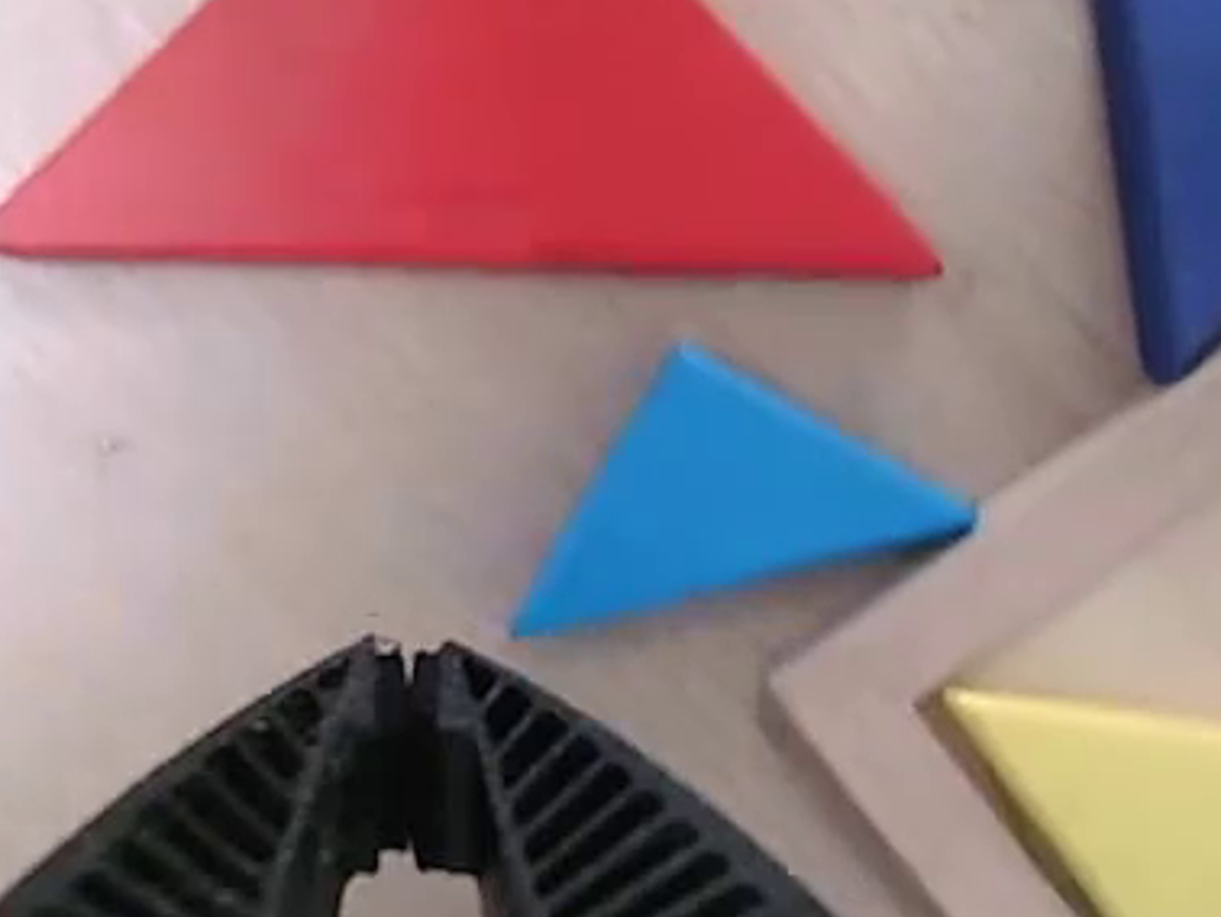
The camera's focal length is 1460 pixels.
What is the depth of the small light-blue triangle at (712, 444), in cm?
14.9
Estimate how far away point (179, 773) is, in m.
0.109
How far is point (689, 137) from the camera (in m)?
0.148
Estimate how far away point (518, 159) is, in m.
0.148
